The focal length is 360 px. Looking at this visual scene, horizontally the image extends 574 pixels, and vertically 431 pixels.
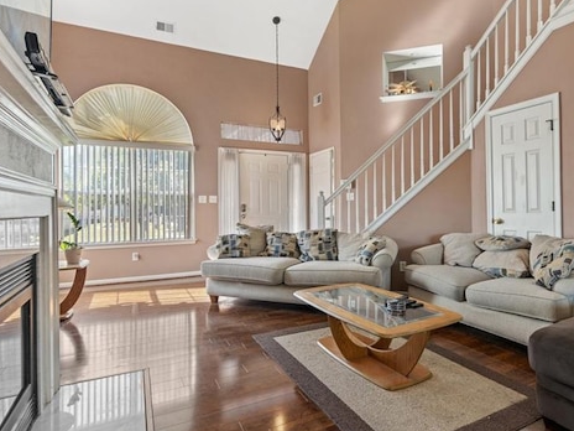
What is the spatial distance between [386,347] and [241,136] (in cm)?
468

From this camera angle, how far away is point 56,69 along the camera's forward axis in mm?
5256

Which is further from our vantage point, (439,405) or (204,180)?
(204,180)

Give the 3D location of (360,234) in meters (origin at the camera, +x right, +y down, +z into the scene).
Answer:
(0.92, 0.24, 4.32)

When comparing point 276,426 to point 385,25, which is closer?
point 276,426

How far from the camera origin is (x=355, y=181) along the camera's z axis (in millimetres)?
5110

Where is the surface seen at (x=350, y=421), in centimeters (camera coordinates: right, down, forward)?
(33, 106, 181)

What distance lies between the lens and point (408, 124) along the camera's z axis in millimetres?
4394

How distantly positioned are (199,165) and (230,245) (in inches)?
82.1

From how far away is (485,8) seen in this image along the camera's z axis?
4481 millimetres

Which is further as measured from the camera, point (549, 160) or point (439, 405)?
point (549, 160)

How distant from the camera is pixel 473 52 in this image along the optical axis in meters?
4.00

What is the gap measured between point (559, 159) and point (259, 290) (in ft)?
10.6

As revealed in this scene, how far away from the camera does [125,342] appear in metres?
3.10

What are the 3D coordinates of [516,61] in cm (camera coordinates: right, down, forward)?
(233, -156, 338)

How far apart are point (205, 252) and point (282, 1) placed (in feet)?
13.6

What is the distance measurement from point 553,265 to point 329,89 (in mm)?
4424

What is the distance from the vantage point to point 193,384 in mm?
2336

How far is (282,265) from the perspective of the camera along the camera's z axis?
3.88 m

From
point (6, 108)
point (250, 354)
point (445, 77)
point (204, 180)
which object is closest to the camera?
point (6, 108)

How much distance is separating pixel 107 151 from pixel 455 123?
497 cm

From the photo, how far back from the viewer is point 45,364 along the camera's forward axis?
7.01 ft

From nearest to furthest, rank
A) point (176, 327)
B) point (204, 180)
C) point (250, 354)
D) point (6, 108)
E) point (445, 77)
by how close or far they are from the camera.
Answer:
point (6, 108), point (250, 354), point (176, 327), point (445, 77), point (204, 180)
